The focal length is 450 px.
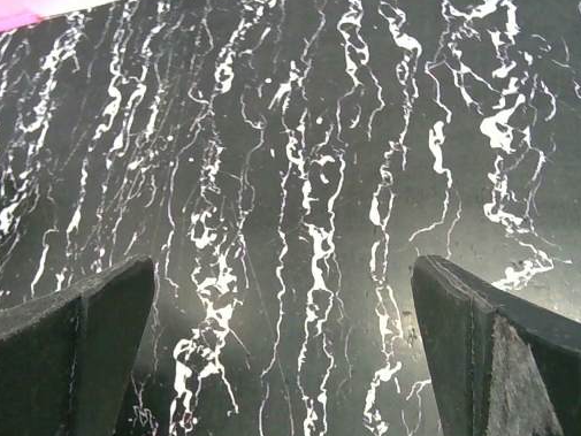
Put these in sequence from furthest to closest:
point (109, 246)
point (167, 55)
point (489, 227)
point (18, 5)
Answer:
point (18, 5) > point (167, 55) > point (109, 246) > point (489, 227)

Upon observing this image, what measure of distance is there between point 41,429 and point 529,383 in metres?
0.089

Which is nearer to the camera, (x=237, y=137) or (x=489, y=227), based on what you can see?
(x=489, y=227)

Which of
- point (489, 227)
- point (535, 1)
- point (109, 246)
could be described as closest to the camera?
point (489, 227)

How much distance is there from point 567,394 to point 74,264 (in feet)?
1.816

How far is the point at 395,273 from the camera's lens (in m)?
0.387

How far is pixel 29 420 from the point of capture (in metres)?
0.083

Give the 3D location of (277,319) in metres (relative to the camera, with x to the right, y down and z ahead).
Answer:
(-0.011, 0.092, 0.414)

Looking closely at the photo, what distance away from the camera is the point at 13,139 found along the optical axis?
66.3 cm

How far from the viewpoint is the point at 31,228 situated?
584 mm

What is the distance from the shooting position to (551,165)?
36.6 cm

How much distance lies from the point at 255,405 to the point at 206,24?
1.525 feet

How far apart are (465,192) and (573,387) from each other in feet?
1.130

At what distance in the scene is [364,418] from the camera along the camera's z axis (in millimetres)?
358

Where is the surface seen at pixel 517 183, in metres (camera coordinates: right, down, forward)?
(0.191, -0.029, 0.372)

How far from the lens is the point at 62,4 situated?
0.731 metres

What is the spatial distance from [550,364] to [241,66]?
1.716ft

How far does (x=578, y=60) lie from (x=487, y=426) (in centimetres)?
40.6

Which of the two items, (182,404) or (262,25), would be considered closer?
(182,404)

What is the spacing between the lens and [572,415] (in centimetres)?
6.4

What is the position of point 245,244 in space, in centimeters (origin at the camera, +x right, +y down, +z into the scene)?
(-4.4, 2.6, 45.4)

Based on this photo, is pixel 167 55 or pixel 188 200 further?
pixel 167 55

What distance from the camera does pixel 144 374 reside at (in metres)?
0.448
